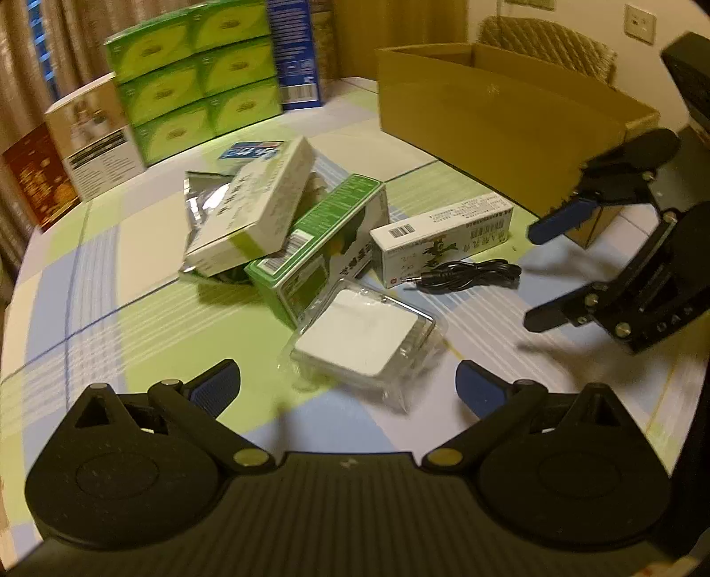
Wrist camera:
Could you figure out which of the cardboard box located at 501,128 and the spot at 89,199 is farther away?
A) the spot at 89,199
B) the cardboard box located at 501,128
A)
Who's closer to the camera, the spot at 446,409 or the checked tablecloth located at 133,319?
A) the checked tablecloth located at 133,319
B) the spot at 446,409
B)
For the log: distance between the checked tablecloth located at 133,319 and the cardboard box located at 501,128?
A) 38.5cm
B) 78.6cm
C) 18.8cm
A)
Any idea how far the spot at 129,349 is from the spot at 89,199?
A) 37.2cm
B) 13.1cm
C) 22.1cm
A)
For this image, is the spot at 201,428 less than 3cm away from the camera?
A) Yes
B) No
B)
